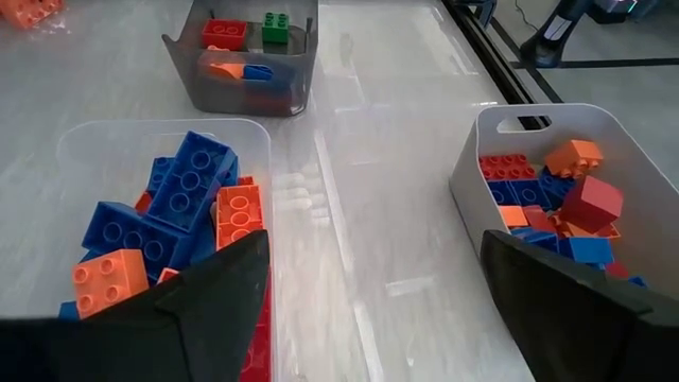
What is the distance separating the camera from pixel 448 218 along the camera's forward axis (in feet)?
1.069

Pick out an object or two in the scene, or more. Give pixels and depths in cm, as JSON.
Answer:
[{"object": "blue block", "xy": [246, 72], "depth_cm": 33.7}]

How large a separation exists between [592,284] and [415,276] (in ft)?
0.746

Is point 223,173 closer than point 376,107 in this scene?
Yes

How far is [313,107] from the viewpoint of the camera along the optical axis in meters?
0.394

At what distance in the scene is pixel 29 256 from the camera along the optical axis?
26.4 centimetres

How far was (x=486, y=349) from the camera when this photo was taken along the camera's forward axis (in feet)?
0.856

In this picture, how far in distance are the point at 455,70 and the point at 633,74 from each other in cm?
238.5

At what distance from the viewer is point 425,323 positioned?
10.53 inches

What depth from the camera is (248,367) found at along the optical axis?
7.16 inches

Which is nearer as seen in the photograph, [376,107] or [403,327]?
[403,327]

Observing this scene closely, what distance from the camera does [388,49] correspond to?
478 millimetres

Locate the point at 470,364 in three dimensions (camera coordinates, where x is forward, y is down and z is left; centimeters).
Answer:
(25.4, 12.8, -9.7)

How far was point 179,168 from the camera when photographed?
0.790ft

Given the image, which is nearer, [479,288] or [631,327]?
[631,327]

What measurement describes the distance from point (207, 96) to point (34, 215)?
18.1 centimetres

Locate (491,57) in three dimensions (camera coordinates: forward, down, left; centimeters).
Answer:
(46.4, -18.2, -20.5)

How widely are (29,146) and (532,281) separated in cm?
42.2
